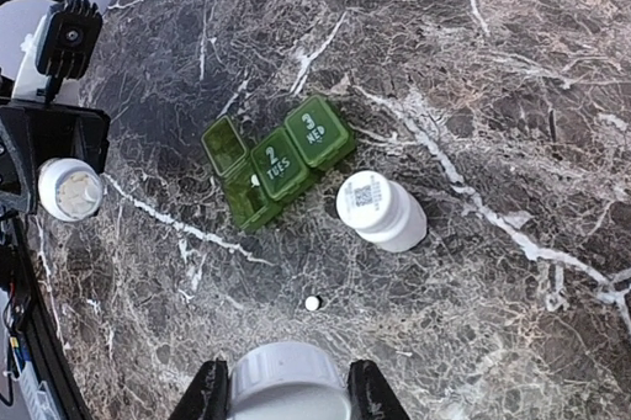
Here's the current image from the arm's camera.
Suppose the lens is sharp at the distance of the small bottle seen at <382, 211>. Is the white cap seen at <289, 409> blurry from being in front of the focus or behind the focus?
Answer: in front of the focus
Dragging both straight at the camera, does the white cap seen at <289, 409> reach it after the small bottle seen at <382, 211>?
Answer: no
